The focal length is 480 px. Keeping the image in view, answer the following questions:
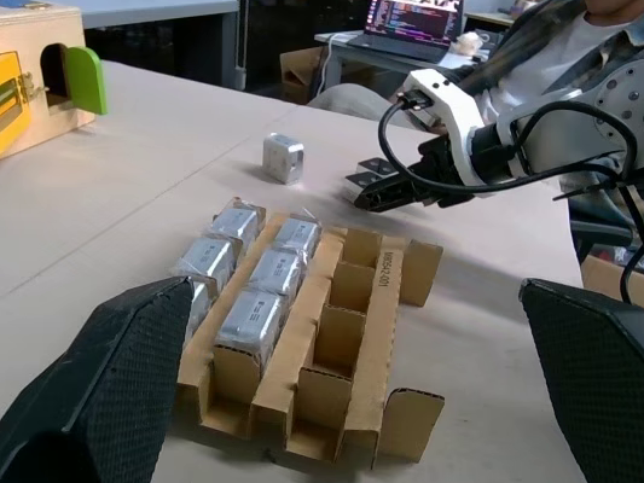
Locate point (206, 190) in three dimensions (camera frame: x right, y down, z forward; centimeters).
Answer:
(-11.6, -5.1, 47.7)

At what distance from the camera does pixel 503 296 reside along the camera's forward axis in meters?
0.376

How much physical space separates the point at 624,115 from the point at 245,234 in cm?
25.3

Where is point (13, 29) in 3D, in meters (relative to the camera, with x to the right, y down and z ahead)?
(-0.304, -0.210, 0.466)

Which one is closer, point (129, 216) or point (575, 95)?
point (575, 95)

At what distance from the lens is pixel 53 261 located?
1.139 feet

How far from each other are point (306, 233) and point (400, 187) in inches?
5.83

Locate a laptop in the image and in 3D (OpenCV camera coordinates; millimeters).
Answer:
(417,4), at (310, -776, 1588)

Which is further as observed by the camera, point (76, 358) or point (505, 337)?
point (505, 337)

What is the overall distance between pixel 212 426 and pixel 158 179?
31.3 cm

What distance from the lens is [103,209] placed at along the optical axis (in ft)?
1.374

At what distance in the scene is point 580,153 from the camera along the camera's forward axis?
0.326m

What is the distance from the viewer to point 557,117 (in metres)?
0.330

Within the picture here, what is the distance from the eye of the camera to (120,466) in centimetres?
6.5

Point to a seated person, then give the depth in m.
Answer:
[576,40], 0.954 m

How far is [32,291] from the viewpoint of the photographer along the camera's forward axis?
31.5cm

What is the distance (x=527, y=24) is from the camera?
3.271ft

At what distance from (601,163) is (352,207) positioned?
0.222m

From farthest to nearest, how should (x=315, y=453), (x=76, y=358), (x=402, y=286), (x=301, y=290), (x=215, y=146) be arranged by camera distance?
(x=215, y=146)
(x=402, y=286)
(x=301, y=290)
(x=315, y=453)
(x=76, y=358)
